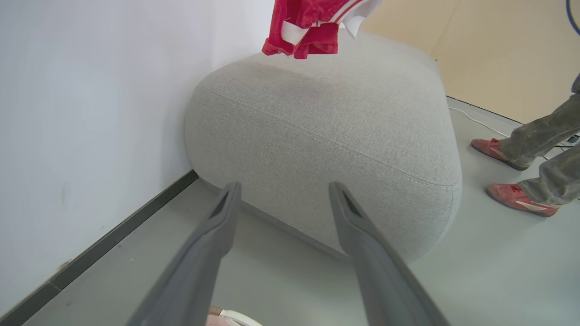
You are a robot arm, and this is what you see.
[request] Give the depth of the point at (94,227) relative to the camera.
[reply] 448 mm
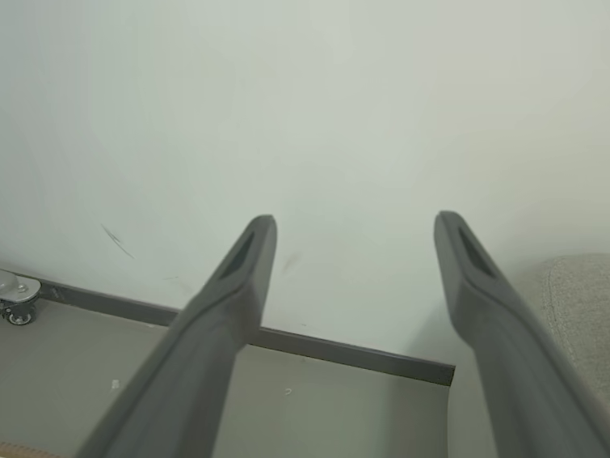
[request] Give the depth of the point at (139,209) relative to the camera.
[reply] 559 mm
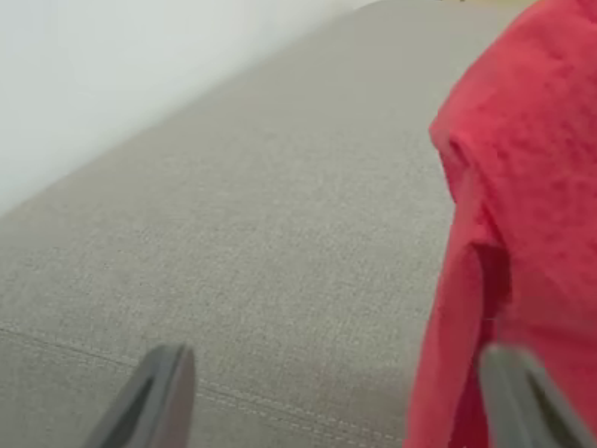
[request] Give the depth of the point at (66,37) relative to the camera.
[reply] 668 mm
